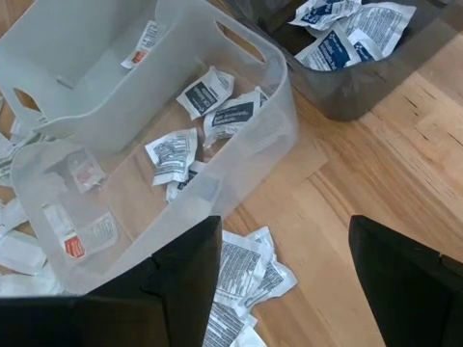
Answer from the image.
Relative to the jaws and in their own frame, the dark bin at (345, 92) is four centimetres right, four centimetres up and eleven centimetres forward.
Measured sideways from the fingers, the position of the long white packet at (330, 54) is five centimetres right.
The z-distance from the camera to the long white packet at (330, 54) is twenty-five centimetres.
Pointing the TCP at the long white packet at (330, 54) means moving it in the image up.
